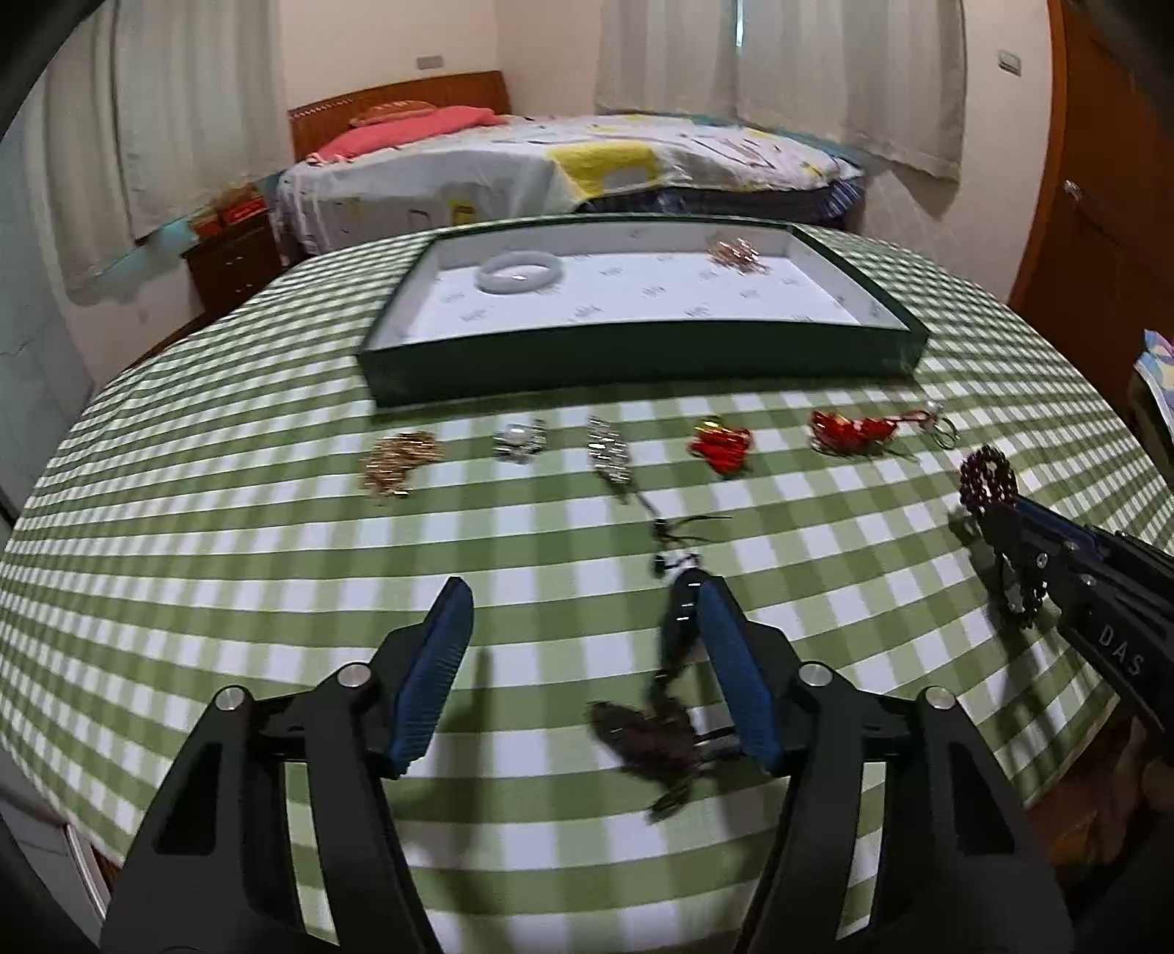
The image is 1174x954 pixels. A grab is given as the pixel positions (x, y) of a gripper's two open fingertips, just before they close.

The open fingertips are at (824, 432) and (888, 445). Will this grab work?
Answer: No

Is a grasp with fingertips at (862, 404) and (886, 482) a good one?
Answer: Yes

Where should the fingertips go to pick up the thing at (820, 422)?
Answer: [[851, 415], [864, 465]]

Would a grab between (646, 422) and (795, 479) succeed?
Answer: Yes

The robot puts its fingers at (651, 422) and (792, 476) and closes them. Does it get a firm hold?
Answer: Yes

